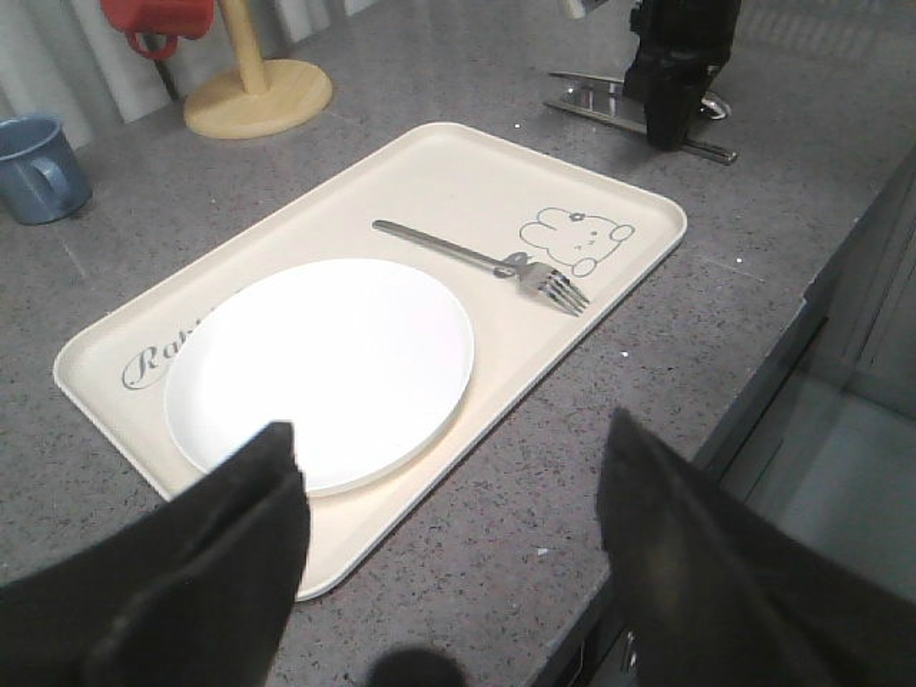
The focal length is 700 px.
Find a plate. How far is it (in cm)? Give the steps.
Location: (348, 349)
Edge pixels: (168, 377), (468, 377)
Apparent span = 468 − 168 = 300 px
Physical span ≈ 18.2 cm
Depth = focal length × physical span ÷ apparent span = 700 × 18.2 ÷ 300 = 42.5 cm
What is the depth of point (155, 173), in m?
0.649
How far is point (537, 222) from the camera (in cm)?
52.7
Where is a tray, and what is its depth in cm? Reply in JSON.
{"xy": [468, 186], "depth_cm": 57.3}
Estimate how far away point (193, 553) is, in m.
0.075
